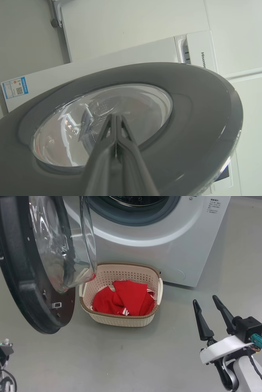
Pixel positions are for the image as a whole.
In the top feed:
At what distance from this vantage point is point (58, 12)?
40.67 inches

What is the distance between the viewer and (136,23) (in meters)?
1.037

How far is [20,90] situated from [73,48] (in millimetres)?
644

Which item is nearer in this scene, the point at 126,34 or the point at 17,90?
the point at 17,90

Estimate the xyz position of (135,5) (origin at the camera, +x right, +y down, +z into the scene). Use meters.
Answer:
(0.029, -0.640, 1.030)

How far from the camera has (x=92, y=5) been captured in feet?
3.424

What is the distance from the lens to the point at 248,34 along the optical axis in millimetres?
1009

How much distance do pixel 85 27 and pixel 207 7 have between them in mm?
833

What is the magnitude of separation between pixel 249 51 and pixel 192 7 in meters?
0.471

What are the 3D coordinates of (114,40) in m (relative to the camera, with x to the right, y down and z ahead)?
(-0.117, -0.406, 1.050)

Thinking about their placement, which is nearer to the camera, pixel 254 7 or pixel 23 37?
pixel 23 37

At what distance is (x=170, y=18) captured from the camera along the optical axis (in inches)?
40.31

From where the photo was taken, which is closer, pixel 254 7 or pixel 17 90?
pixel 17 90

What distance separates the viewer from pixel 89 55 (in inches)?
41.81

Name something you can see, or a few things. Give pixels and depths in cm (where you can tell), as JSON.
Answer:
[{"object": "washing machine", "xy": [94, 65]}, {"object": "blue sticker", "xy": [15, 87], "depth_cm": 51.7}]

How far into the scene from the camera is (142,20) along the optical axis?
3.392ft

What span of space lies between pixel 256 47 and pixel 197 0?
0.495 meters

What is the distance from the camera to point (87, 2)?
3.424ft
